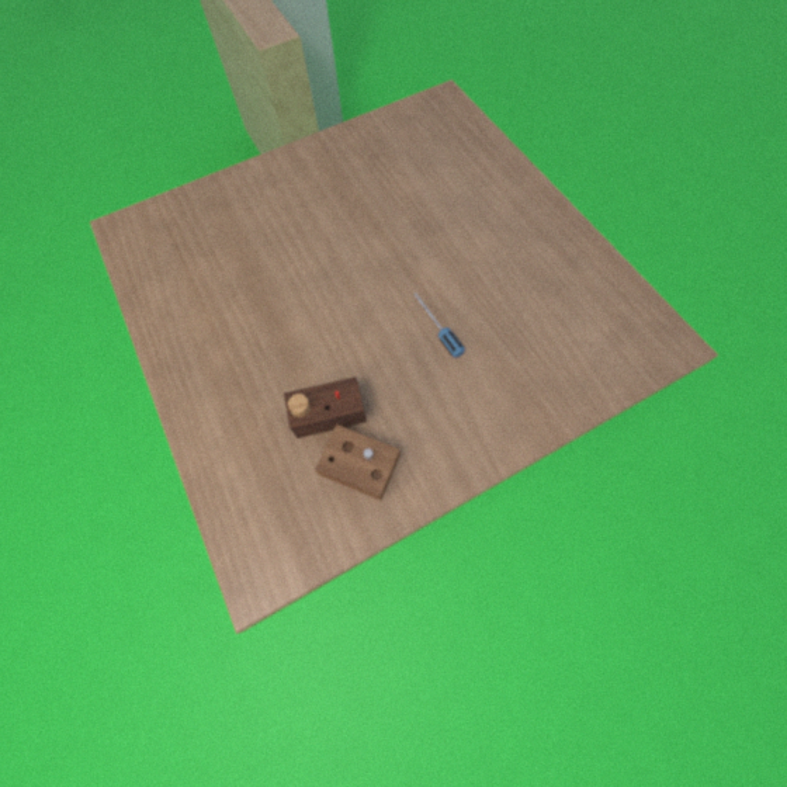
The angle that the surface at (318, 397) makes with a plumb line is 90 degrees.
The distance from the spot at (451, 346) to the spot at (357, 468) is 22.2 centimeters.
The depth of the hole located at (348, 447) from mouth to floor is 1.2 centimeters.
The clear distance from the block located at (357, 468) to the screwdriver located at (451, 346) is 16.4 centimeters.
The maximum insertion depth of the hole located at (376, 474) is 1.1 centimeters.
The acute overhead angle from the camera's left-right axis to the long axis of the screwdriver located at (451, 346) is 59 degrees.
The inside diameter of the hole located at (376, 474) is 1.5 centimeters.
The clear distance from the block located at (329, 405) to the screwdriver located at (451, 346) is 14.0 centimeters.
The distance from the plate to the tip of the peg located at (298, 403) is 1.6 centimeters.
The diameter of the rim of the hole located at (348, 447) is 1.6 centimeters.
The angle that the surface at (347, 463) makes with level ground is 0 degrees.
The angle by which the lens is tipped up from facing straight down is 24 degrees.
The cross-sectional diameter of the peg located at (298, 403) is 2.5 centimeters.
